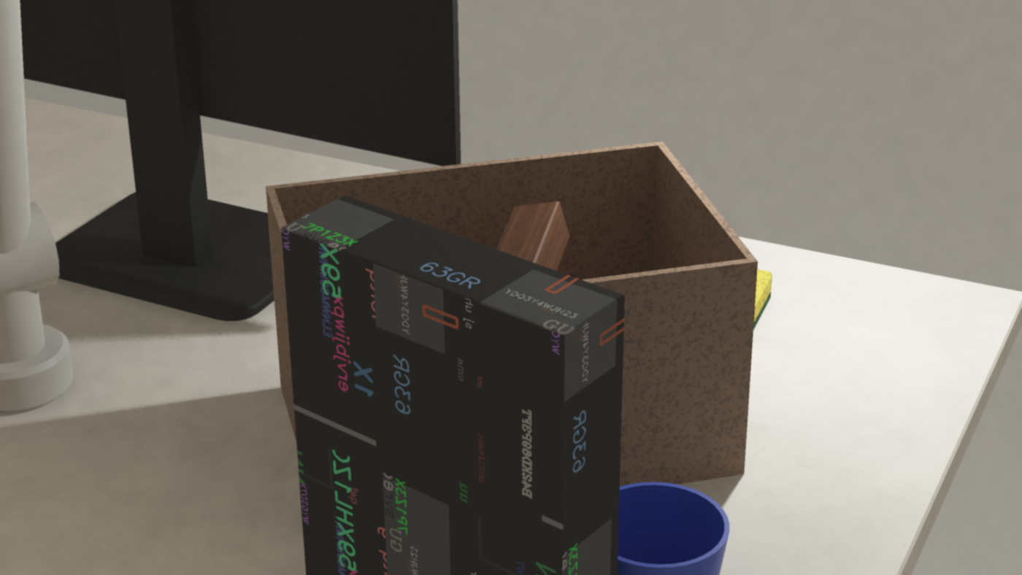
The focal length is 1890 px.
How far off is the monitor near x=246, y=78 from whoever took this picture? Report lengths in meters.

It's about 1.51 m away.

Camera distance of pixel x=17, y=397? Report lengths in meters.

1.40 m from the camera.

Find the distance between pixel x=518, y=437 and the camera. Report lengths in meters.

Estimated at 1.01 m.

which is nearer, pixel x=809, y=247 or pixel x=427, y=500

The nearer one is pixel x=427, y=500.

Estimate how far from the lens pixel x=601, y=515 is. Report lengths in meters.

Roughly 1.05 m from the viewpoint.

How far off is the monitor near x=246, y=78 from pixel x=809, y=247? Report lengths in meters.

Close to 2.12 m.

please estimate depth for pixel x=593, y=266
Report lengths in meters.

1.45 m or so.

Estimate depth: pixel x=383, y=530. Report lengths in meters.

1.12 m from the camera.

